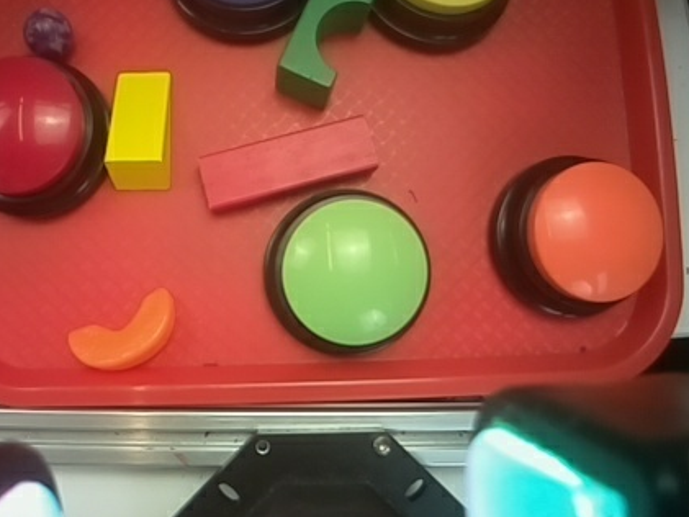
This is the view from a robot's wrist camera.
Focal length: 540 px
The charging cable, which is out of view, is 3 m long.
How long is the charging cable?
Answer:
3 m
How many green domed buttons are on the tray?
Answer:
There is one green domed button.
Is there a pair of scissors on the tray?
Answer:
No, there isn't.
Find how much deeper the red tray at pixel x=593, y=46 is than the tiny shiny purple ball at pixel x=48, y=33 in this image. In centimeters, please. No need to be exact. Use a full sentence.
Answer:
The distance from the camera to the red tray at pixel x=593, y=46 exceeds that to the tiny shiny purple ball at pixel x=48, y=33 by 7 centimetres.
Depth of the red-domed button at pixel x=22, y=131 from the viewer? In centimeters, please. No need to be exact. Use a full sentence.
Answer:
Measured from the camera, the red-domed button at pixel x=22, y=131 is 25 centimetres away.
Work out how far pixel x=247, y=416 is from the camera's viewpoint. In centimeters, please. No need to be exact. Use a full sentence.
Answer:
The z-distance from the camera to pixel x=247, y=416 is 28 centimetres.
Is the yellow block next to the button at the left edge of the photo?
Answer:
Yes, it is.
